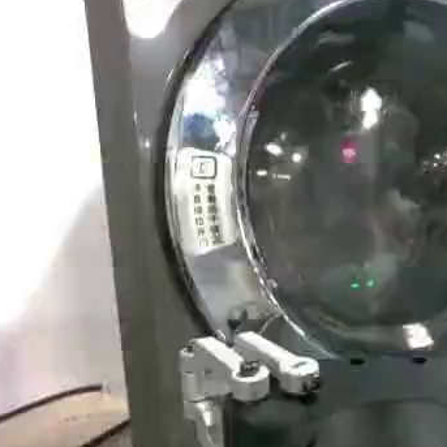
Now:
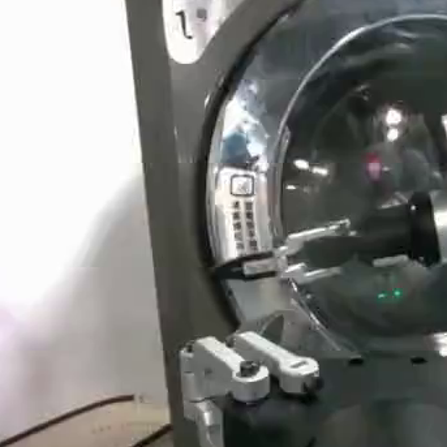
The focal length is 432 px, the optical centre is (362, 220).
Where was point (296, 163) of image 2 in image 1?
[265, 146]
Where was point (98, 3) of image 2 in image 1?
out of view
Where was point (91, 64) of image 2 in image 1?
[57, 40]
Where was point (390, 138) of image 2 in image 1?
[365, 123]
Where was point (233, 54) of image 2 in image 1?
[197, 28]
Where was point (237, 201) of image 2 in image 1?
[198, 183]
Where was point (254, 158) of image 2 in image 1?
[218, 138]
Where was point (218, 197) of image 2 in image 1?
[178, 180]
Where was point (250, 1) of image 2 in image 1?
out of view
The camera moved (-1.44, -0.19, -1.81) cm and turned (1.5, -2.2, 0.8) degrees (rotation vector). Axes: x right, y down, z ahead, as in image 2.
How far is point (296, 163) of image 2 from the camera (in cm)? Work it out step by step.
Same point in image 1: (265, 146)
Lens distortion: small
With the camera's turn undone = (265, 146) rotated by (-1.5, 2.2, -0.8) degrees = (282, 159)
Shift in x = 282 - 296 = -14 px
Pixels from centre = 282 - 362 = -80 px
Depth = (focal length * move right - pixels from centre * move ahead) / shift = (432 * (-1.44) - (-80) * (-1.81)) / (-14) = (-622.08 - 144.8) / (-14) = -766.88 / (-14) = 54.8 cm
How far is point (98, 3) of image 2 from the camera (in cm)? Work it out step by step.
Same point in image 1: out of view, so can't triangulate
Estimated depth ~ 117.5 cm
